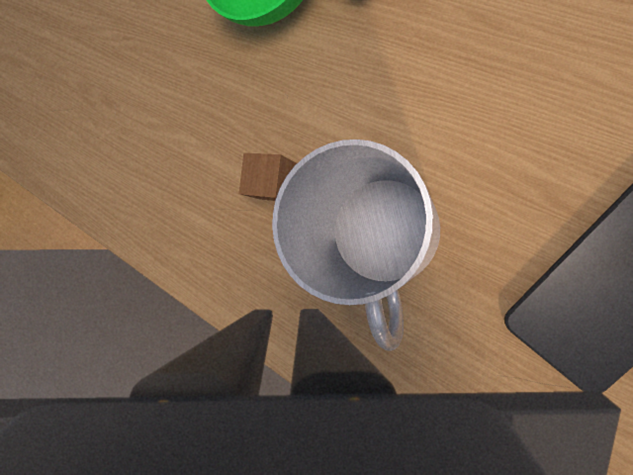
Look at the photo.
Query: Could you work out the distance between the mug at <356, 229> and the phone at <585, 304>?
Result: 17.0 cm
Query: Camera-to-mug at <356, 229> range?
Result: 30.7 cm
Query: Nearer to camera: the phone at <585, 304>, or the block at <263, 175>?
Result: the phone
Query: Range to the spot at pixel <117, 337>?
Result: 85.0 cm
